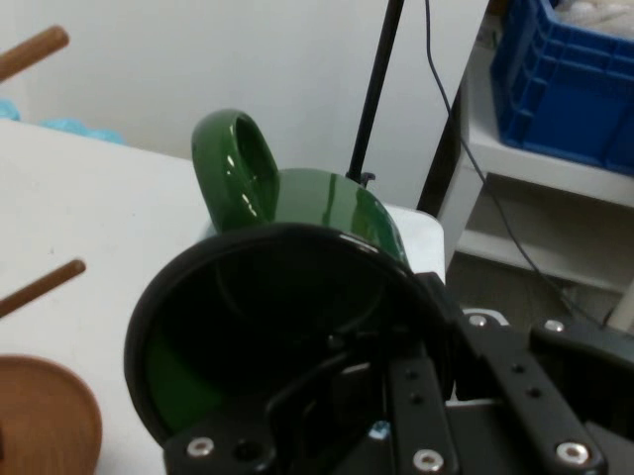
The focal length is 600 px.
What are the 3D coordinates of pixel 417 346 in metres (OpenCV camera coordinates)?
(0.023, 0.026, 0.141)

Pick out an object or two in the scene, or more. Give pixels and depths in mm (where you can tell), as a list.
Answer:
- mug [327, 207]
- blue crate [570, 79]: 999 mm
- black stand [378, 89]: 771 mm

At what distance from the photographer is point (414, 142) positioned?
1090 mm

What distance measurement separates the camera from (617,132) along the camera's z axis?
103.4 cm

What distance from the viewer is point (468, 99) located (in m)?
1.231

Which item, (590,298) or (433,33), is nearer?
(433,33)

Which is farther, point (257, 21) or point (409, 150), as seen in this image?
point (409, 150)

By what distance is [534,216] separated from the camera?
4.873 ft

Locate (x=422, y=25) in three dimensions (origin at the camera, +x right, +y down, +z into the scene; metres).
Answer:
(0.165, -0.334, 0.949)

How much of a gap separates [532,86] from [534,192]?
60.3 cm

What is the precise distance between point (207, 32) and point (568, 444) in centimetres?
98.5

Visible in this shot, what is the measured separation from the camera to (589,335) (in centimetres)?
14.2

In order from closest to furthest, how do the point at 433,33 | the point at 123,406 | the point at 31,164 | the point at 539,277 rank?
the point at 123,406 < the point at 31,164 < the point at 433,33 < the point at 539,277

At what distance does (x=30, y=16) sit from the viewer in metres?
0.977

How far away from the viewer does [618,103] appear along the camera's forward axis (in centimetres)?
100.5

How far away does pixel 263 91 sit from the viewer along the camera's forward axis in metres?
1.048

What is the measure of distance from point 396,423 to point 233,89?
1.000m

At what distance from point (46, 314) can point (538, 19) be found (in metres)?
0.916
